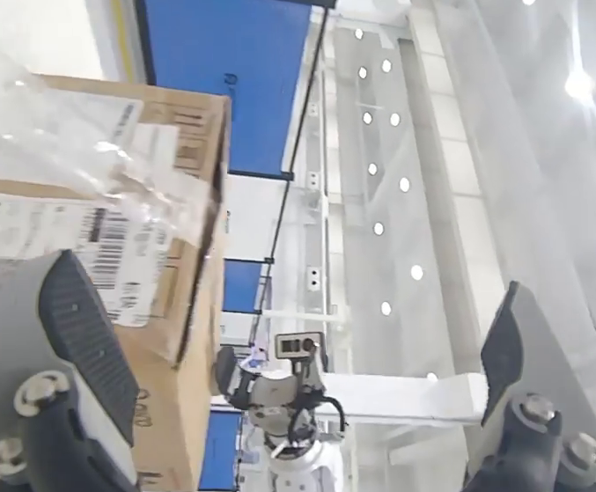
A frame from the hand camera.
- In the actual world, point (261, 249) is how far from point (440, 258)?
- About 3.21 m, straight-line.
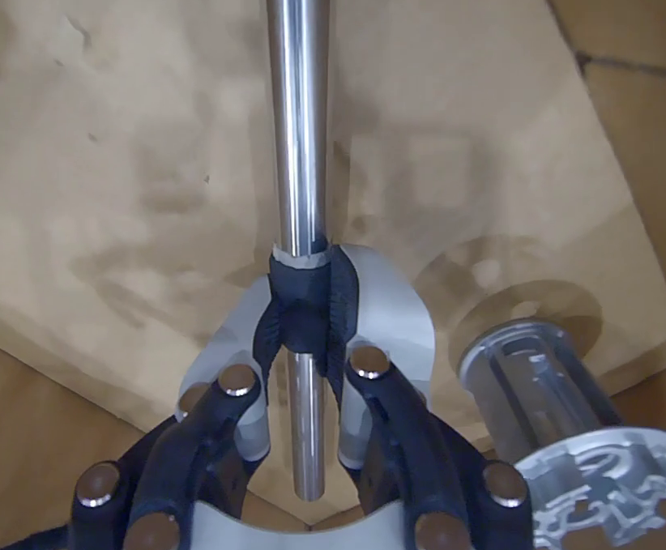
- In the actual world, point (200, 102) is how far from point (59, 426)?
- About 0.14 m, straight-line.
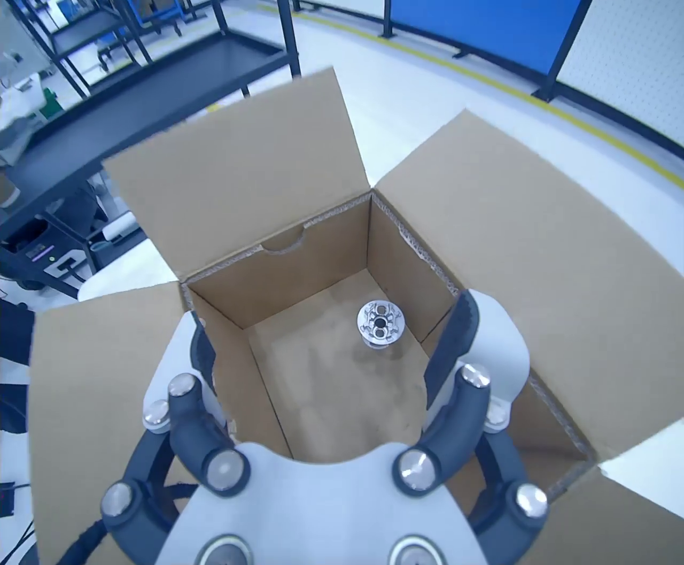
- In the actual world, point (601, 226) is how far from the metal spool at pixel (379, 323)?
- About 0.23 m, straight-line.
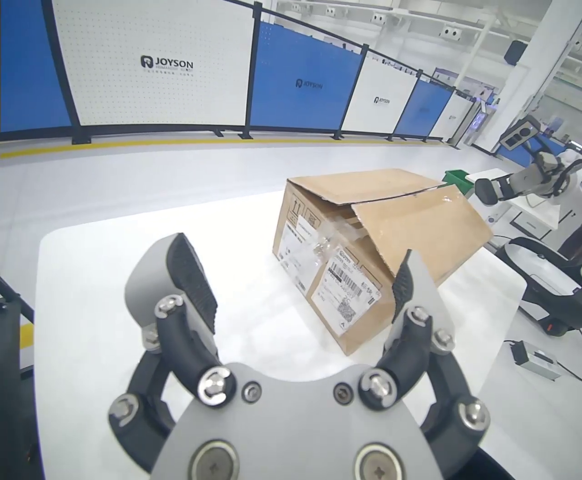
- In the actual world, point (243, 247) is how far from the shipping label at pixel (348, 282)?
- About 0.24 m, straight-line.
